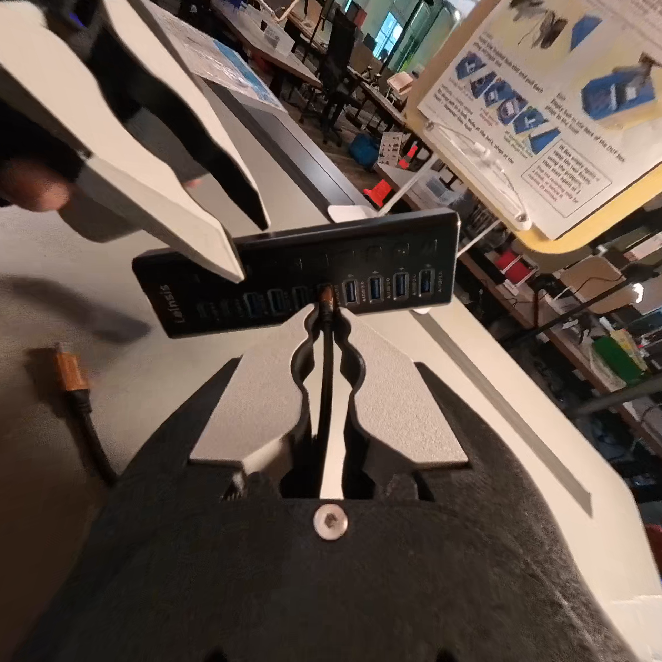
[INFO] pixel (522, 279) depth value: 1602 mm
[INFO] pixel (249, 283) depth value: 147 mm
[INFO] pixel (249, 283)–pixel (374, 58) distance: 5586 mm
